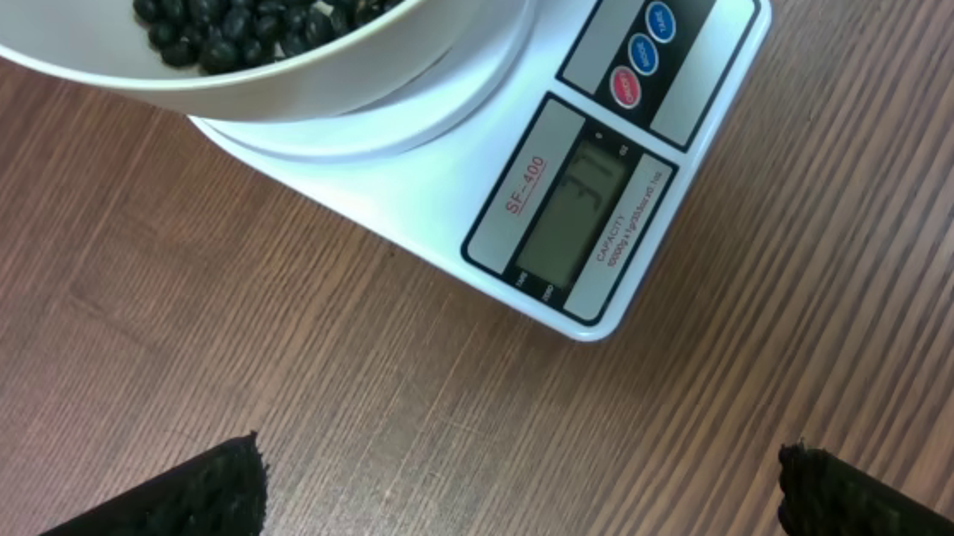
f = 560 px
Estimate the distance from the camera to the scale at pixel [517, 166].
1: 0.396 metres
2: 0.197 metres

2

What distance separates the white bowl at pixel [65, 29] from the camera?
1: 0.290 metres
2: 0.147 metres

2

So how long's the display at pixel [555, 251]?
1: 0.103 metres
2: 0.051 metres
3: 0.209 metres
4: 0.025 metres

2

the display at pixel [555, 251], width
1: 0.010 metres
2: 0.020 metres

2

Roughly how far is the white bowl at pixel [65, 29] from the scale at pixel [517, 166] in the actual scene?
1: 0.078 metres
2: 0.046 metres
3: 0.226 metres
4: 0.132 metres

4

